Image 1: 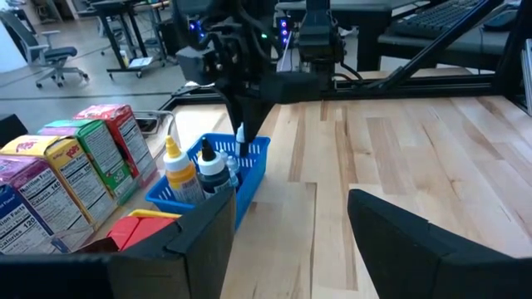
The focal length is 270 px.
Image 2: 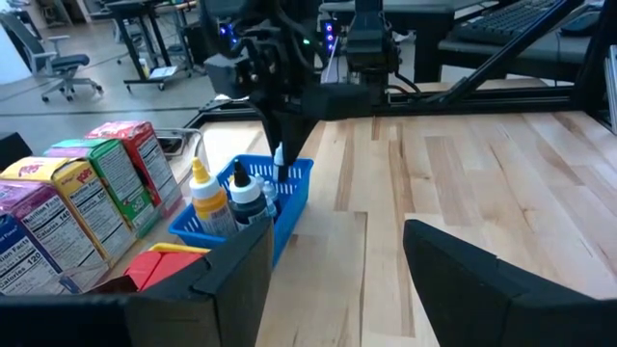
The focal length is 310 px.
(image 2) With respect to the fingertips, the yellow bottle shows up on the left side of the frame.
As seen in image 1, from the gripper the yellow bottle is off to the left.
